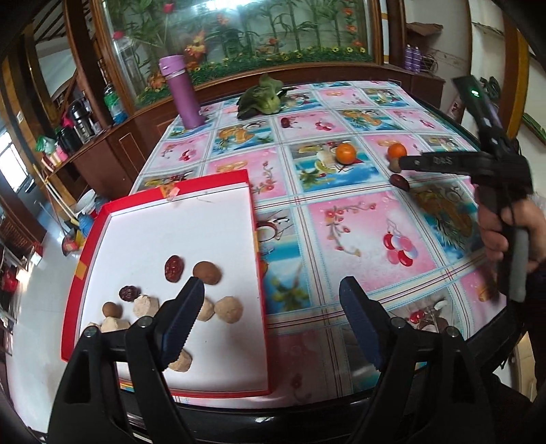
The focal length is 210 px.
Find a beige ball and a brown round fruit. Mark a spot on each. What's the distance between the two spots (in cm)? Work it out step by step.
Beige ball: at (228, 309), depth: about 16.9 cm
Brown round fruit: at (205, 270), depth: about 18.8 cm
Gap across the image: about 3.9 cm
Depth gap = 18.8 - 16.9 = 1.9 cm
Total distance = sqrt(gap across the image^2 + depth gap^2) = sqrt(3.9^2 + 1.9^2) = 4.3 cm
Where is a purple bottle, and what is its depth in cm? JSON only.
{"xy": [173, 65], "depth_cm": 35.7}
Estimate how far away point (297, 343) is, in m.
0.157
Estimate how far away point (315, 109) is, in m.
0.455
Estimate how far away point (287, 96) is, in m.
0.524
